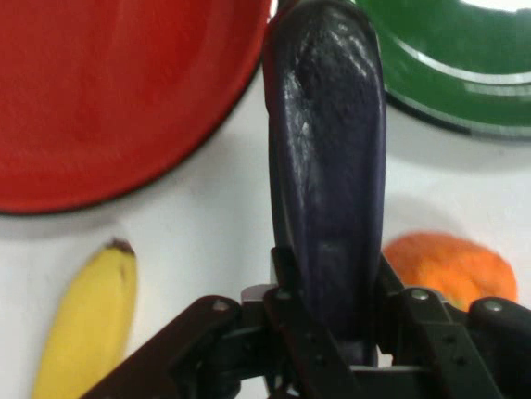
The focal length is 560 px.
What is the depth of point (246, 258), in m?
0.291
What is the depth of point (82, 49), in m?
0.300
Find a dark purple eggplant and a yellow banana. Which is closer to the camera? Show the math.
Dark purple eggplant: at (327, 168), depth ≈ 15.0 cm
Yellow banana: at (91, 321), depth ≈ 26.7 cm
Compare the depths: 15.0 < 26.7
Closer: dark purple eggplant
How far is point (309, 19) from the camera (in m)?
0.146
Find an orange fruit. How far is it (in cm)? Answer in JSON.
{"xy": [451, 267], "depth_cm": 23.6}
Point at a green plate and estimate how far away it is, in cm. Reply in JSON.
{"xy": [438, 31], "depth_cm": 28.9}
